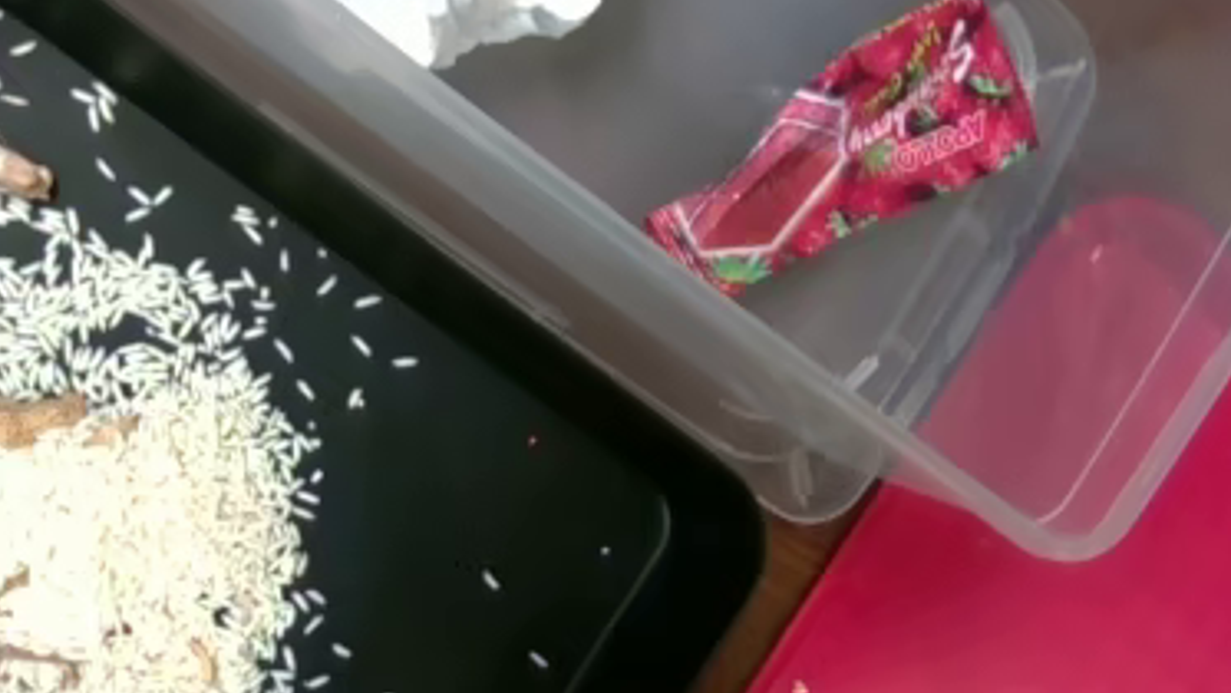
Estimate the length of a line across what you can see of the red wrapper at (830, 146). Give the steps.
True size ≈ 4.2 cm
Opposite edges: (803, 91), (868, 221)
Apparent size = √((868 − 803)² + (221 − 91)²) = 145 px
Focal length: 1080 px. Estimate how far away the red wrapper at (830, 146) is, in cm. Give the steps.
Distance = focal length × true size / apparent size = 1080 × 4.2 / 145 = 31.3 cm
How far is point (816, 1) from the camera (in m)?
0.326
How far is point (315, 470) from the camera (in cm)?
29.6
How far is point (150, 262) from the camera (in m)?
0.279
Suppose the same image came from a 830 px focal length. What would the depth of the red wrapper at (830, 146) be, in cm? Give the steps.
Distance = focal length × true size / apparent size = 830 × 4.2 / 145 = 24.0 cm
